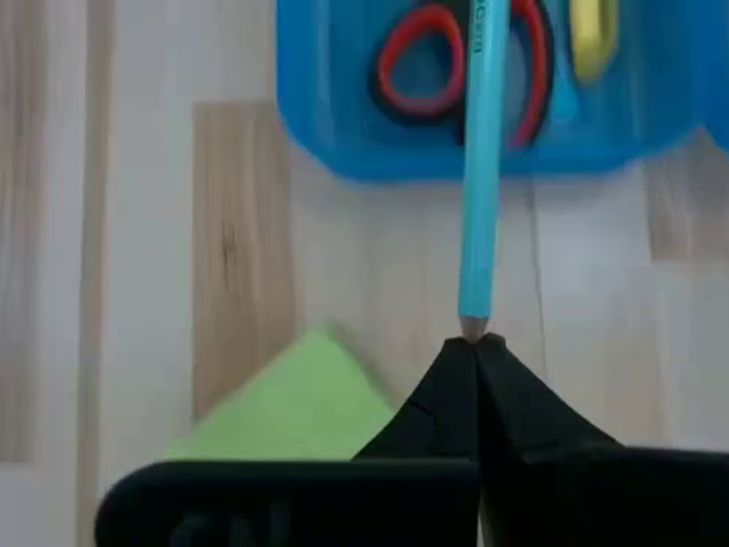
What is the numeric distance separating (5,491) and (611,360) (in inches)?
8.98

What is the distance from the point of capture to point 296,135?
0.158m

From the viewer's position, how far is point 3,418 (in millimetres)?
196

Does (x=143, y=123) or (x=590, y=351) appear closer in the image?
(x=590, y=351)

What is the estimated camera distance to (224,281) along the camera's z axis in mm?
194

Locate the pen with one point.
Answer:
[473,316]

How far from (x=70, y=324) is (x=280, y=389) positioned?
3.40 inches

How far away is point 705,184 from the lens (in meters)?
0.179

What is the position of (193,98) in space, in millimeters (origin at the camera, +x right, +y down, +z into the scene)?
(-67, -69, 203)

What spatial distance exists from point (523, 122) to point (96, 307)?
17.6 cm

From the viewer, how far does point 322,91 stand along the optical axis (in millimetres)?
195

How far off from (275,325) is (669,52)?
0.172 metres

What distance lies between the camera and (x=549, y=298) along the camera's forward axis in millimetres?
181

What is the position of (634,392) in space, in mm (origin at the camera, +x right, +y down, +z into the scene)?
(100, 44, 174)

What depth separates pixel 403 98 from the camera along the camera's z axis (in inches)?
6.77

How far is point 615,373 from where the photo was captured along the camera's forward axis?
6.90 inches

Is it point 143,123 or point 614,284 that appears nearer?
point 614,284

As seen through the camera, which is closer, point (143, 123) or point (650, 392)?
point (650, 392)
